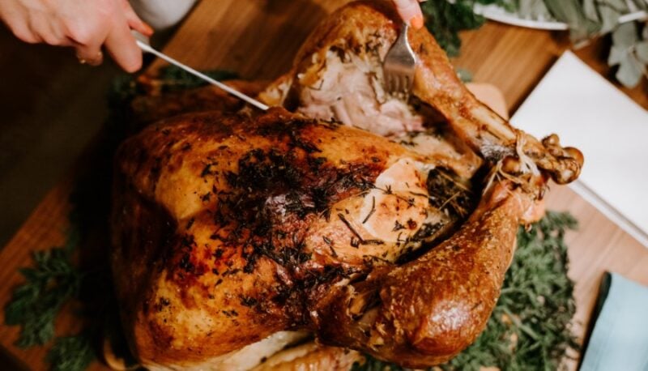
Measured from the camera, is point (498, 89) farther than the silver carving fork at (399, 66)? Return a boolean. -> true
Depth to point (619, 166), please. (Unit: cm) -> approximately 96.0 cm
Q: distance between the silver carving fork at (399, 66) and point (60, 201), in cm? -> approximately 39.9 cm
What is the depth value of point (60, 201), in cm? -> approximately 95.6 cm
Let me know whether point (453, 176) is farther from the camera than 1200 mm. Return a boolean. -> false
